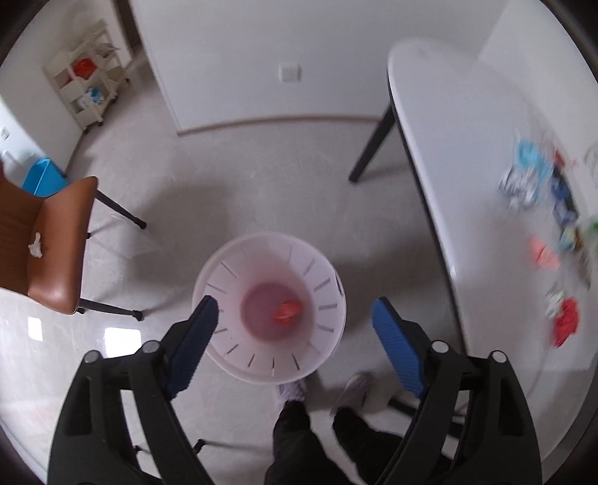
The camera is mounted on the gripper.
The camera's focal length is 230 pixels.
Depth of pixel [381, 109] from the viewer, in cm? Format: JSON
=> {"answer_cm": 117}
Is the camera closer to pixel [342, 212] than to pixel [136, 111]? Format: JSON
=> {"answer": true}
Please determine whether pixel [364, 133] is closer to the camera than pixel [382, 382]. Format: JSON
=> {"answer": false}
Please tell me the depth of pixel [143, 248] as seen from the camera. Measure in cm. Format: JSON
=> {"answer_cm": 92}
